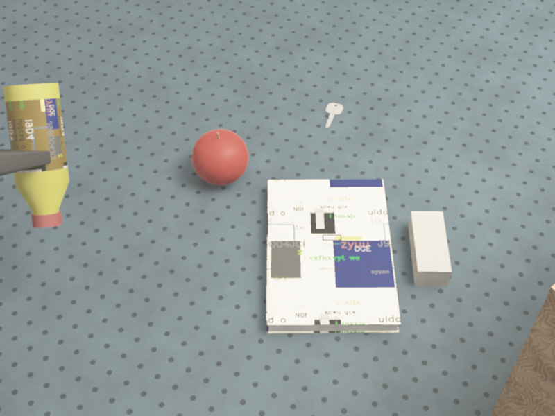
Report the depth value at the bottle at column 39, row 134. Answer in centimetres. Answer: 74.2 cm
What depth would a depth sensor at the camera report for pixel column 7, row 80? Answer in centimetres. Answer: 112.7 cm
What's the z-distance of the block at column 429, row 249 from the camera? Answer in centimetres. Answer: 87.4 cm
What distance separates the book at column 329, row 258 from the camera? Answer in centimetres. Answer: 88.2 cm
depth check: pixel column 58, row 221 vs the key at column 333, row 112, which is farther Answer: the key at column 333, row 112
How far back from the lens is pixel column 339, row 267? Answer in centimetres. Answer: 87.3 cm
